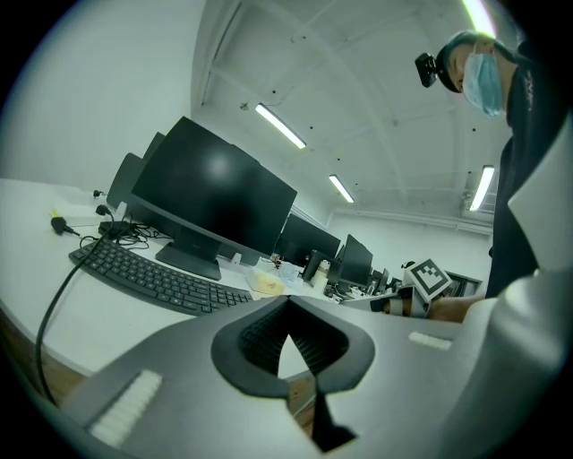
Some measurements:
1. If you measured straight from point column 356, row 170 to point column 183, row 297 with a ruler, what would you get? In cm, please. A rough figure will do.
407
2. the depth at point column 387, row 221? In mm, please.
3824
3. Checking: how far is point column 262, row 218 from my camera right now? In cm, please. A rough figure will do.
51
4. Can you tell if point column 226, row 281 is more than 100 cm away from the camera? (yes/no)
no
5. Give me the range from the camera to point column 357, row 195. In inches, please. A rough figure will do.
167
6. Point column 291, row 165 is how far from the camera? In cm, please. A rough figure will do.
391
